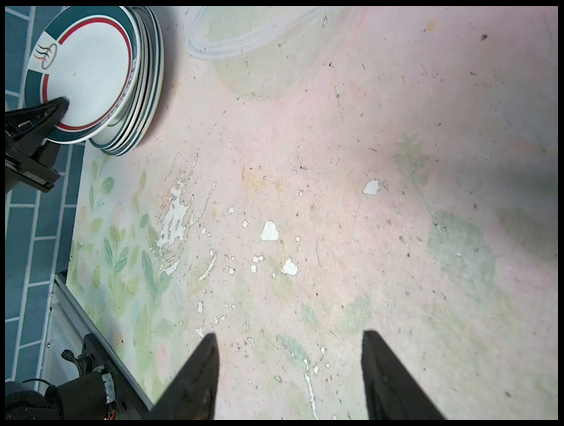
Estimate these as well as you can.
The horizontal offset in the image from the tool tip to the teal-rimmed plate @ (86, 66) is 27.0 centimeters left.
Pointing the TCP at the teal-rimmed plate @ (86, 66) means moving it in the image up.
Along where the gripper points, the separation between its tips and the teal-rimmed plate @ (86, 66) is 33.6 centimeters.
